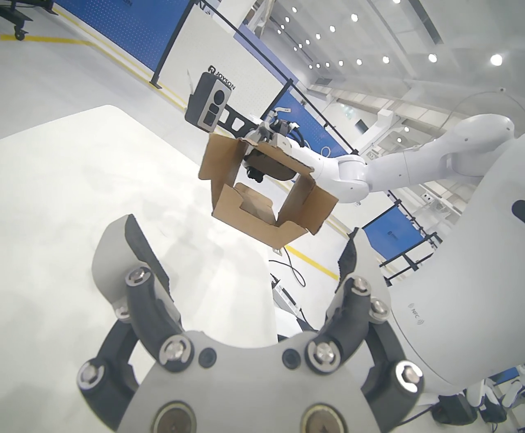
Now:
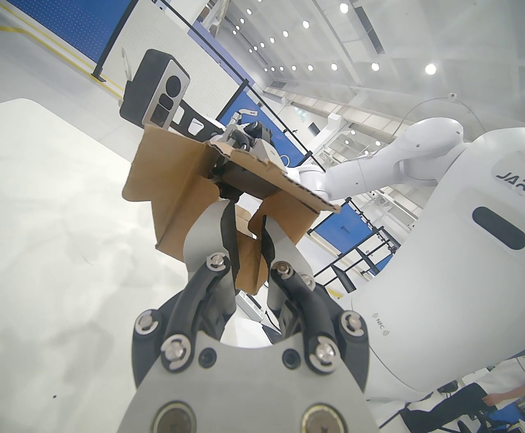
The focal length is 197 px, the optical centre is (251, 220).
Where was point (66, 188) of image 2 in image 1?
[143, 177]
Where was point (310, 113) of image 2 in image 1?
[358, 109]
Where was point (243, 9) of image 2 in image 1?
[288, 8]
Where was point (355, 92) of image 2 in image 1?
[410, 86]
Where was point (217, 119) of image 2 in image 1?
[261, 117]
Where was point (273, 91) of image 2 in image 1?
[318, 88]
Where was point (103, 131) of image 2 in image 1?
[160, 133]
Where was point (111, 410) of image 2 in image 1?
hidden
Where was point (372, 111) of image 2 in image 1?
[429, 106]
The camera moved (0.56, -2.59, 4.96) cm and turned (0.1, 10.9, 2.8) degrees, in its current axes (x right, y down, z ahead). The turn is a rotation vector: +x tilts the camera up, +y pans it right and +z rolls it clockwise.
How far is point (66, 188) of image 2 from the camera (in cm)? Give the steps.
Match in image 1: (143, 177)
Lens distortion: too large to triangulate
Depth: about 33.8 cm
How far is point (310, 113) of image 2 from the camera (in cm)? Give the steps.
Match in image 1: (358, 109)
Lens distortion: small
Corrected for the turn = (358, 109) rotated by (-0.1, -10.9, -2.8) degrees = (309, 114)
Parallax in x = 309 - 310 = -1 px, too small to triangulate
Depth: about 559.2 cm
